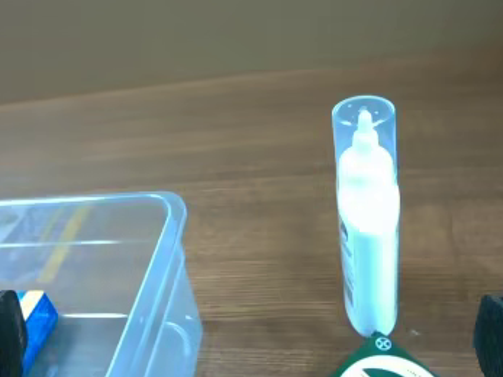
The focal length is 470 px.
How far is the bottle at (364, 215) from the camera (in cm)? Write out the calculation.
Actual size ≈ 2.8 cm
Edges: (340, 217), (399, 214)
Apparent size = √((399 - 340)² + (217 - 214)²) = 59 px
Depth = focal length · actual size / apparent size = 470 · 2.8 / 59 = 22.3 cm
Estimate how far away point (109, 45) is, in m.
0.610
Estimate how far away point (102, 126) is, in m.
0.562
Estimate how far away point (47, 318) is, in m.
0.307
